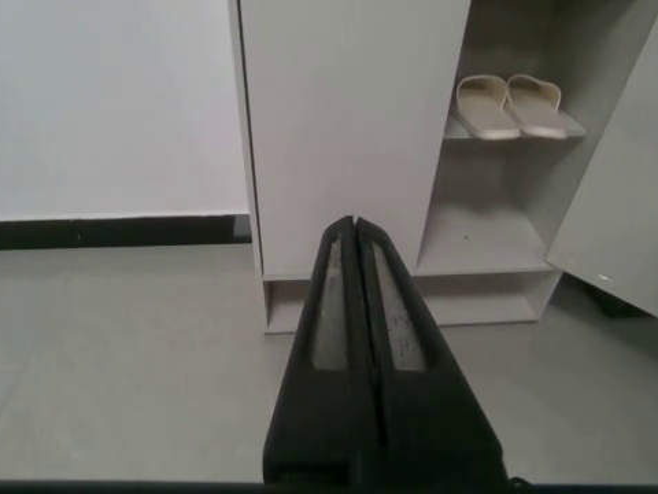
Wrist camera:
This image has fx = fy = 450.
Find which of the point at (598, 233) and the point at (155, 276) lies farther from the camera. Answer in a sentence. Of the point at (598, 233) and the point at (155, 276), the more remote from the camera is the point at (155, 276).
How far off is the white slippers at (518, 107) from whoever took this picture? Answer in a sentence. The white slippers at (518, 107) has a depth from the camera of 30.4 inches.
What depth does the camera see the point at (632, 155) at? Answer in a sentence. The point at (632, 155) sits 26.6 inches from the camera.
